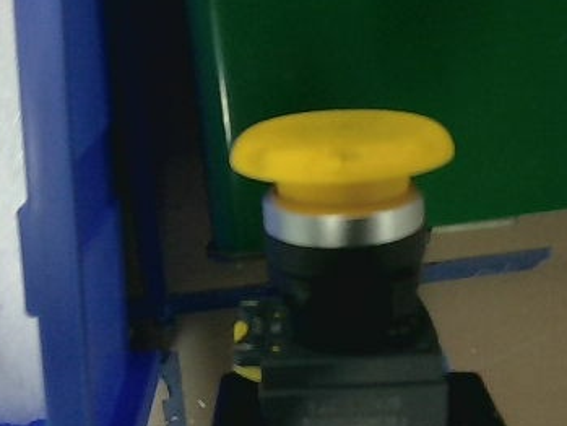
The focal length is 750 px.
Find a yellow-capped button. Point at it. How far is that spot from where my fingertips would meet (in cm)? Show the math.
Where the fingertips would meet: at (348, 421), depth ≈ 16.0 cm
Yellow-capped button: at (330, 160), depth ≈ 14.3 cm
Forward = object depth − fingertip depth = 14.3 − 16.0 = -1.7 cm
Right of the fingertips ≈ -0.5 cm
Down from the fingertips ≈ -5.6 cm
Total distance = √(forward² + right² + down²) = √((-1.7)² + (-0.5)² + (-5.6)²) = 5.9 cm
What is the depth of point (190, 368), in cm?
33.0
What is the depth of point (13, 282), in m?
0.282
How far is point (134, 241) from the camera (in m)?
0.314
